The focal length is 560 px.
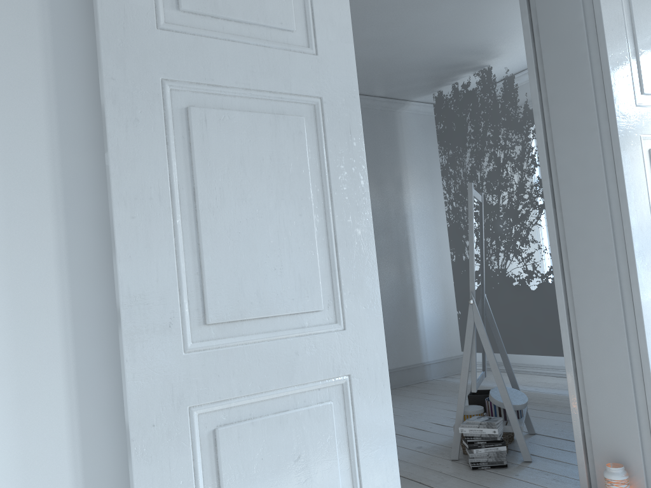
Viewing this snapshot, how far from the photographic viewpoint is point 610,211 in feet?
7.48

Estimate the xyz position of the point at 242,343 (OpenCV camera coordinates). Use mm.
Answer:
(-188, 202, 1280)

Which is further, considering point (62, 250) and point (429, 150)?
point (429, 150)

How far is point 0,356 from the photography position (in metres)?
1.09

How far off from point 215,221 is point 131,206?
19 centimetres

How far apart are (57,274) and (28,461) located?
1.20ft

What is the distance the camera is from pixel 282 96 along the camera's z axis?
1406 millimetres

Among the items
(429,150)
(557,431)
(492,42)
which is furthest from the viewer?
(429,150)

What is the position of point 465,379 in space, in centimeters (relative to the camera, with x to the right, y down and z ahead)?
(75, 68, 304)

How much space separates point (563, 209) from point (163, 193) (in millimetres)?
1854

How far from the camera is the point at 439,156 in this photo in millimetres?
6009

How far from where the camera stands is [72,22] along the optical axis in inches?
48.3

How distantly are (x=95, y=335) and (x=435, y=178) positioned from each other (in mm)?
5130

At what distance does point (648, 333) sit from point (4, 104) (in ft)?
7.39

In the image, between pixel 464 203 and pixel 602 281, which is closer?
pixel 602 281

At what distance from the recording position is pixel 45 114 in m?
1.18

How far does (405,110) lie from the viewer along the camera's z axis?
5.79 m

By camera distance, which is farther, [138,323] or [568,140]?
[568,140]

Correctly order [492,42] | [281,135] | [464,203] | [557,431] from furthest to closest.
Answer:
[464,203] > [492,42] > [557,431] > [281,135]

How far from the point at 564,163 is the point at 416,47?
237 centimetres

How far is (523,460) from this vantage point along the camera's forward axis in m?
2.95

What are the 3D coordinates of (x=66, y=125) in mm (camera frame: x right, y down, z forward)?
(-550, -274, 1197)

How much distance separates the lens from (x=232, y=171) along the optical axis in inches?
51.5
